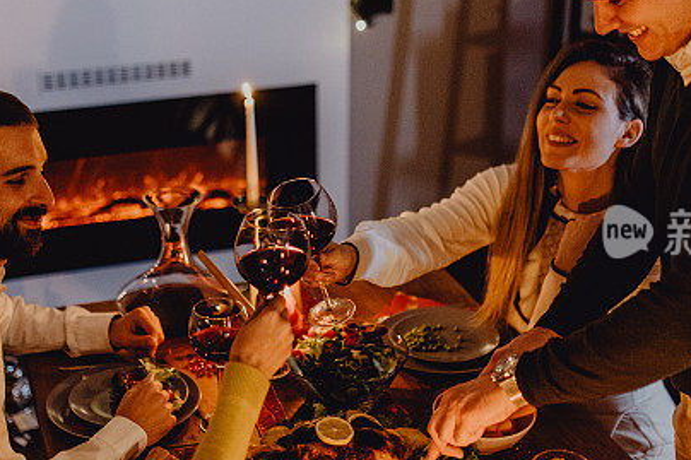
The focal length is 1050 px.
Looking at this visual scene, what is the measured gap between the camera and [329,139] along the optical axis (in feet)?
13.2

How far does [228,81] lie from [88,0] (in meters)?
0.58

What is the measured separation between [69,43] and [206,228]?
2.89 ft

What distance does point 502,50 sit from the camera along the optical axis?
171 inches

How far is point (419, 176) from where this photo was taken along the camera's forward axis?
4.45 metres

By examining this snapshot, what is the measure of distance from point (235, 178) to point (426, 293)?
1880 millimetres

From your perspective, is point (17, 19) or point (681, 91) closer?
point (681, 91)

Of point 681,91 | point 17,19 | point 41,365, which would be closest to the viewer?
point 681,91

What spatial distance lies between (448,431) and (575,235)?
27.4 inches

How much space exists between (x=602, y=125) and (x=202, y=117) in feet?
6.76

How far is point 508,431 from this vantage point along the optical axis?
1.67 metres

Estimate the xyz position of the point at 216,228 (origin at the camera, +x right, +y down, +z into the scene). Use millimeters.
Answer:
(-501, -7, 4032)

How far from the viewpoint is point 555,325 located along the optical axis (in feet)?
6.33

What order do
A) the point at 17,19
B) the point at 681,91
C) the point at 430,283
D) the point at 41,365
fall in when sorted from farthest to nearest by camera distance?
the point at 17,19 → the point at 430,283 → the point at 41,365 → the point at 681,91

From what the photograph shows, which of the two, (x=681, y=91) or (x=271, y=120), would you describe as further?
(x=271, y=120)

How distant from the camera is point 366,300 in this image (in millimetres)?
2244

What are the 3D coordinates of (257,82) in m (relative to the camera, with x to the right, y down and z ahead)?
(-0.33, -0.54, 3.86)

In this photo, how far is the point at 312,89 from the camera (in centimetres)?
393

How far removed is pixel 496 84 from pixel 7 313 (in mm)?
2838

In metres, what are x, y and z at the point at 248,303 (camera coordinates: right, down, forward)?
(-0.19, 0.14, 2.00)

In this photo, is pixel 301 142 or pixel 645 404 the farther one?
pixel 301 142

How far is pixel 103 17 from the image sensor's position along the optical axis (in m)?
3.58

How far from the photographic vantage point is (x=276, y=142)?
397 cm
